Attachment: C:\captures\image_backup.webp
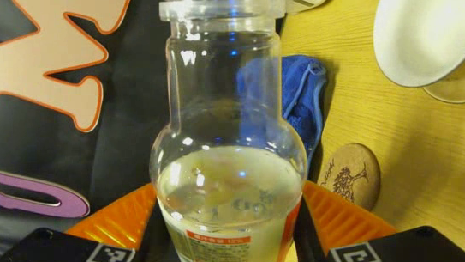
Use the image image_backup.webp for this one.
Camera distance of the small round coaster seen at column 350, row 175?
It's roughly 22.4 centimeters from the lens.
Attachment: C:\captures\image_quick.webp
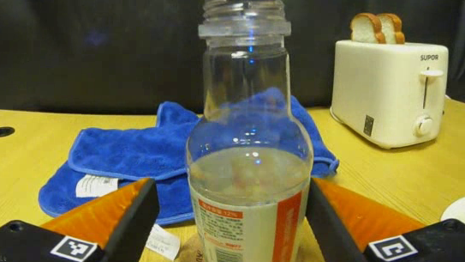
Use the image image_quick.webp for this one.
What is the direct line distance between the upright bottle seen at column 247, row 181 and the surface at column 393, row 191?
My estimate is 22.0 centimeters.
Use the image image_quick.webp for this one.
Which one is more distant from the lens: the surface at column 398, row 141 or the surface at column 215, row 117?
That would be the surface at column 398, row 141.
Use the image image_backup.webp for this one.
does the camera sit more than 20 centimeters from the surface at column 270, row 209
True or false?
false
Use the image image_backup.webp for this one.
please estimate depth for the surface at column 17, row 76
Around 44.1 centimeters.
